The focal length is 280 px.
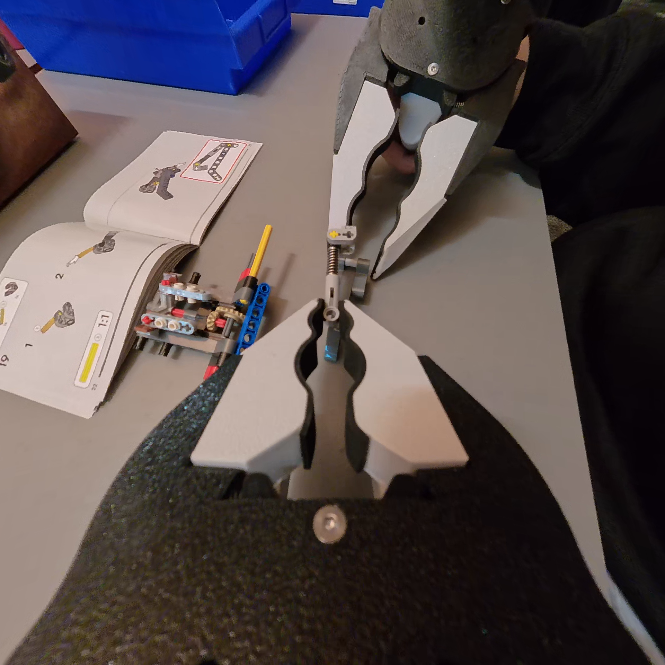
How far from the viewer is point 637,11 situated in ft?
0.58

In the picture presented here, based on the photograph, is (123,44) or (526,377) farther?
(123,44)

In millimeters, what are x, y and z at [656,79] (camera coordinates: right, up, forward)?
(207, 162, 179)

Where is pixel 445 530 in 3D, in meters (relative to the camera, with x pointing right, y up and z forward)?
(0.020, -0.035, 0.049)

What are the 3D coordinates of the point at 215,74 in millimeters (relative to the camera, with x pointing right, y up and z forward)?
(-125, 276, 298)

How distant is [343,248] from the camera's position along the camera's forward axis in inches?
6.15

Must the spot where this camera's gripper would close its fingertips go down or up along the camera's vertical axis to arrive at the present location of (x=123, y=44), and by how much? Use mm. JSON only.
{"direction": "up", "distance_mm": 291}

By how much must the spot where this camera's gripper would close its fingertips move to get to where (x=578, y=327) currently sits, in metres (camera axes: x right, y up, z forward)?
(0.165, -0.011, 0.035)

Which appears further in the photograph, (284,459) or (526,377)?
(526,377)

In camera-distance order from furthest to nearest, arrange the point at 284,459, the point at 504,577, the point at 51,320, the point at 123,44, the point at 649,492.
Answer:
1. the point at 123,44
2. the point at 51,320
3. the point at 649,492
4. the point at 284,459
5. the point at 504,577

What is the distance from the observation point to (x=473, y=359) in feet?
0.56

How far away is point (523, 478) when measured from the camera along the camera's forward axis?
61 millimetres

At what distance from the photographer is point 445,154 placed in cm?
16.2

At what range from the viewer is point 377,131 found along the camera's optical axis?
0.17 m

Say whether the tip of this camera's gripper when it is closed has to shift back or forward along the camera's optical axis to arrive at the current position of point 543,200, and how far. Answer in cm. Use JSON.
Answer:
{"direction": "forward", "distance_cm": 8.0}

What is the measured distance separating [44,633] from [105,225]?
10.34 inches

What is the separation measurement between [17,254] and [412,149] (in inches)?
11.06

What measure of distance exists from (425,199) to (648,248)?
0.473ft

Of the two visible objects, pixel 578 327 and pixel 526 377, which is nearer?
pixel 526 377

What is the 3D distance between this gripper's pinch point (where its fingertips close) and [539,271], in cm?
15.9

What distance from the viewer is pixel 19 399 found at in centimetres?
16.5

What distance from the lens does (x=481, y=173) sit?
0.25 metres

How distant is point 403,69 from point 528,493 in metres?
0.20

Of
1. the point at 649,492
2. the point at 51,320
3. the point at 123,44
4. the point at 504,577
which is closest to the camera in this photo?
the point at 504,577

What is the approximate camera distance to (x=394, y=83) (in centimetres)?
15.8

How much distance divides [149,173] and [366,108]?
0.20 metres

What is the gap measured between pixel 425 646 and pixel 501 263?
0.22 metres
